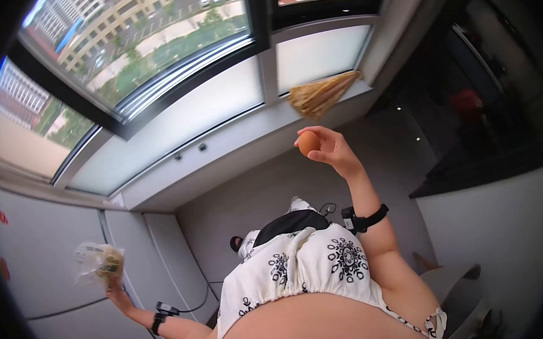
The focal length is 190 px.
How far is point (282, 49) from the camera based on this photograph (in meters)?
0.642

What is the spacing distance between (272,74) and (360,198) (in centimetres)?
64.6

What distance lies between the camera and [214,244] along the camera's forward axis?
1.403 meters

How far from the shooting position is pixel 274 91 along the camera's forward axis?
91.2 centimetres

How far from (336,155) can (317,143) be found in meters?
0.045

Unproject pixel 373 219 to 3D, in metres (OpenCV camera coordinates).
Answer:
(0.223, 0.110, 0.371)

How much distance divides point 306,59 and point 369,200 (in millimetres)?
696

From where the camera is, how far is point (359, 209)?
15.34 inches

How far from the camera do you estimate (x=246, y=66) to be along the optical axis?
0.692 m

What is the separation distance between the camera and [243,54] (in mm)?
463

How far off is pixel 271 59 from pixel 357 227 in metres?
0.665

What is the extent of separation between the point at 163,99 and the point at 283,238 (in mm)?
474

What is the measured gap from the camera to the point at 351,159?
359 mm

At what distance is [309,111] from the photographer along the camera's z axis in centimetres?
94.2

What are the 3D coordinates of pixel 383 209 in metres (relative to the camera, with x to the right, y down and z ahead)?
(0.248, 0.089, 0.371)

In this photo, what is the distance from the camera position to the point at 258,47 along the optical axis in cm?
46.6

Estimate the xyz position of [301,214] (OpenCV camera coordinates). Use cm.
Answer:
(8.8, 13.6, 56.4)

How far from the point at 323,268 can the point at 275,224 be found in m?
0.339
